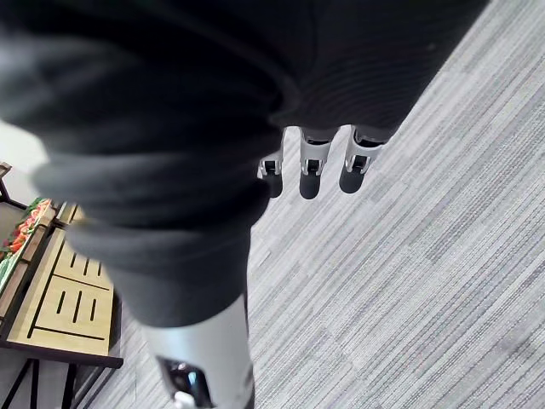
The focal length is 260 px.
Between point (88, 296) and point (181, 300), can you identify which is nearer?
point (181, 300)

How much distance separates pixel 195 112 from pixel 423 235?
686mm

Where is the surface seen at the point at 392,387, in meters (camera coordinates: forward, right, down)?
(0.516, 0.256, 0.347)

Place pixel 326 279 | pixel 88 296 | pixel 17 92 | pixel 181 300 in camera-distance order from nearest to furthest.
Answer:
1. pixel 17 92
2. pixel 181 300
3. pixel 326 279
4. pixel 88 296

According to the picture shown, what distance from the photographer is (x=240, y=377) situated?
87mm

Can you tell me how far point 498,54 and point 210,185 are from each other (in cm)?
101.8

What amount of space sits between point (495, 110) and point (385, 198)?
0.332 meters

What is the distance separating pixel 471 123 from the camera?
0.663 m

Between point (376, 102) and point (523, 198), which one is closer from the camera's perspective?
point (376, 102)

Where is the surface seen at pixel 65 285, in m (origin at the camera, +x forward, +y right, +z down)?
(1.173, -0.916, 0.326)

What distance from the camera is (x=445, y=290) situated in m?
0.535

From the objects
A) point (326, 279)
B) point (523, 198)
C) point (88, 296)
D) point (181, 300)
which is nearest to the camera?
point (181, 300)

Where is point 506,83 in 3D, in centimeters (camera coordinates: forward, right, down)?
(64.9, 61.9, -33.8)

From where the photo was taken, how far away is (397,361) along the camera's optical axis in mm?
532

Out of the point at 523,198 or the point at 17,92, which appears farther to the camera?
the point at 523,198

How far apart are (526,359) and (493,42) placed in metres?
0.839

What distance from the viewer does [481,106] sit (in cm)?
66.7

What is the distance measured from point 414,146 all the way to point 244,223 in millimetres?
836

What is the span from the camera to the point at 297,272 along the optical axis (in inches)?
32.25

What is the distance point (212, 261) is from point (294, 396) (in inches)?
28.57

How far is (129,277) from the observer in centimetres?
6.4

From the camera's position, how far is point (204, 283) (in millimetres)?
68

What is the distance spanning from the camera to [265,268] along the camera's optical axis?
93.0 centimetres
